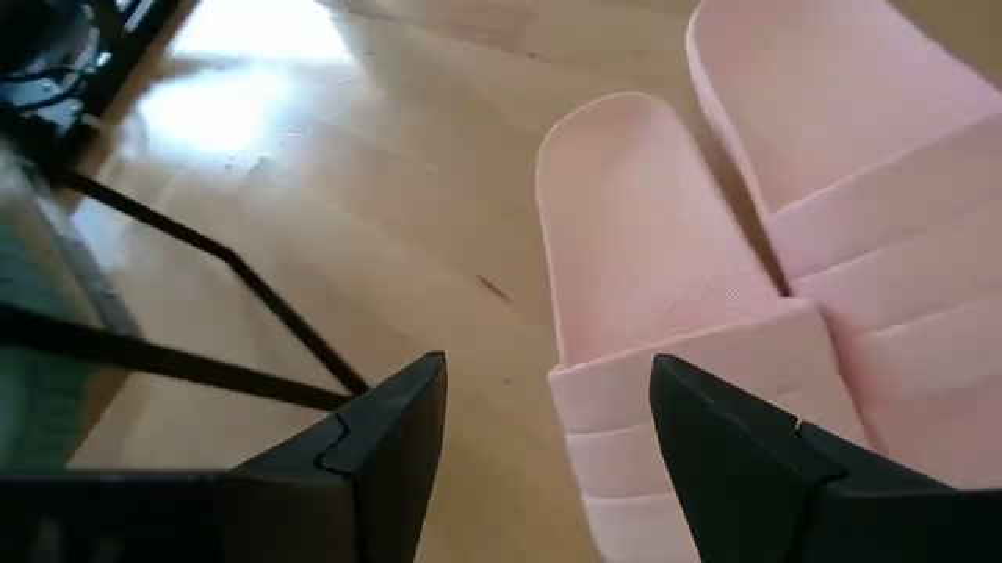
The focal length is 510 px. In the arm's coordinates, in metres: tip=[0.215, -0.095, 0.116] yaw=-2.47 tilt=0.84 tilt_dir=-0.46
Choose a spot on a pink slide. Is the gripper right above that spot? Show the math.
Pink slide: at (854, 116)
Where the gripper would land: (634, 420)
Error right in the image ≈ 0.097 m
Error up in the image ≈ 0.119 m
Image right, in the arm's axes = (cos(yaw), sin(yaw)) = (cos(-2.47), sin(-2.47)) = (-0.783, -0.622)
Image up, in the arm's axes = (-sin(yaw), cos(yaw)) = (0.622, -0.783)
Move = error right · image right + error up · image up = 0.097 · (-0.783, -0.622) + 0.119 · (0.622, -0.783) = (-0.002, -0.154) m
Goal = tip + move = (0.215, -0.095) + (-0.002, -0.154) = (0.213, -0.249) m
Distance to move = √((-0.002)² + (-0.154)²) = 0.154 m
Lined up (within 0.02 m)? 0.154 ≥ 0.02, so no
